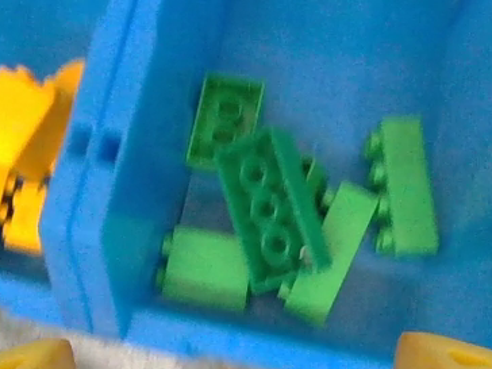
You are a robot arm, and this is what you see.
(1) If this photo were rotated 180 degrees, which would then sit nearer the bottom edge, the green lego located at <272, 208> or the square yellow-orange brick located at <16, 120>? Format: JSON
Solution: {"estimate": "the square yellow-orange brick"}
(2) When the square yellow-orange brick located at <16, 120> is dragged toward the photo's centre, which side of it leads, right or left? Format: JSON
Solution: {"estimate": "right"}
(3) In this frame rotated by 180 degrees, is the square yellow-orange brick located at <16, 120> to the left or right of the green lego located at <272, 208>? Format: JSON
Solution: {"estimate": "right"}
